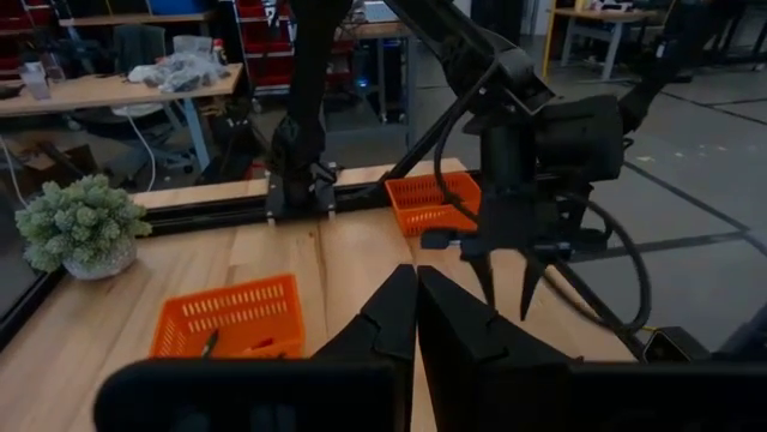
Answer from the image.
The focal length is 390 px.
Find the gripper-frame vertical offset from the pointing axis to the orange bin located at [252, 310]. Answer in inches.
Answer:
It's 8.6 inches down in the gripper's frame.
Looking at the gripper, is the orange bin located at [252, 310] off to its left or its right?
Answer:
It's left for the orange bin located at [252, 310].
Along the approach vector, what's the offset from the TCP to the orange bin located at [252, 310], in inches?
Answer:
Around 12.7 inches forward.
